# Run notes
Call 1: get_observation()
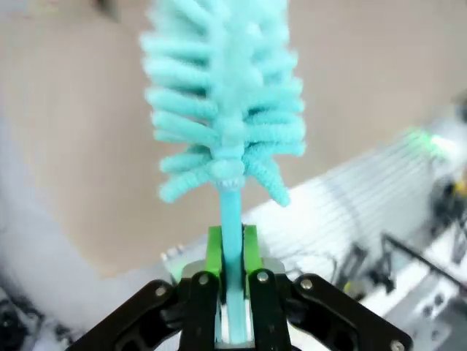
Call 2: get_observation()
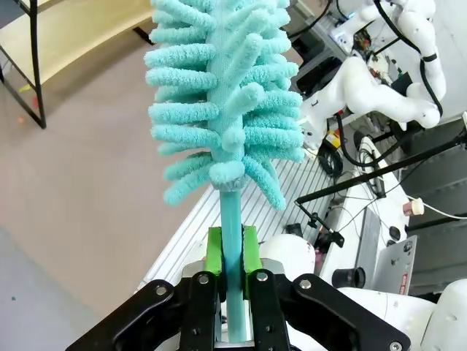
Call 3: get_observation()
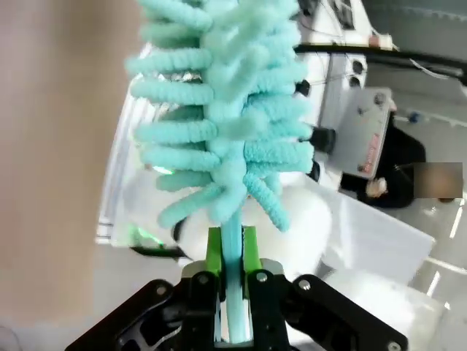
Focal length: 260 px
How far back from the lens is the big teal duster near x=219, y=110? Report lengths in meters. 0.095 m
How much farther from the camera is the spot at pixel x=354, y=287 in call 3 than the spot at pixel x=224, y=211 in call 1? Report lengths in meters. 0.177 m
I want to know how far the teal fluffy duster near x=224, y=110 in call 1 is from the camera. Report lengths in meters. 0.094 m
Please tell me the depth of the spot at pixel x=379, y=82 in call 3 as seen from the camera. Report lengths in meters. 2.282 m
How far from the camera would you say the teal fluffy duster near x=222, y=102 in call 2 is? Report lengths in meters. 0.094 m
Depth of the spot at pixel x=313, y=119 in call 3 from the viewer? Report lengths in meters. 0.850 m
